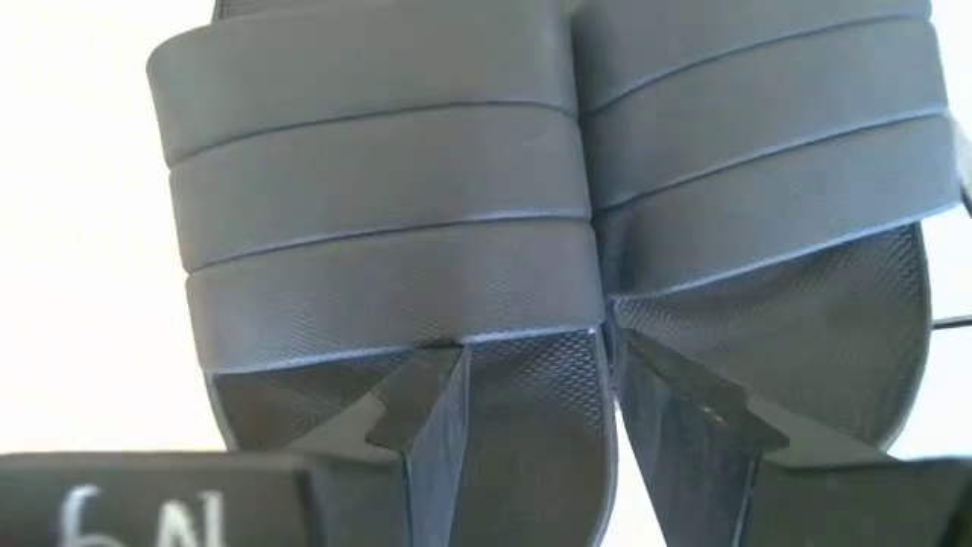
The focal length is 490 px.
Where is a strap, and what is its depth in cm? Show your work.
Location: (281, 69)
Opposite edges: (154, 96), (568, 43)
Apparent span = √((568 - 154)² + (96 - 43)²) = 417 px
Actual span ≈ 9.1 cm
Depth = focal length × actual span / apparent span = 490 × 9.1 / 417 = 10.7 cm
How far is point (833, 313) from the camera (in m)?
0.13
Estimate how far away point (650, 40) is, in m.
0.11
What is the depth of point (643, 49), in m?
0.11
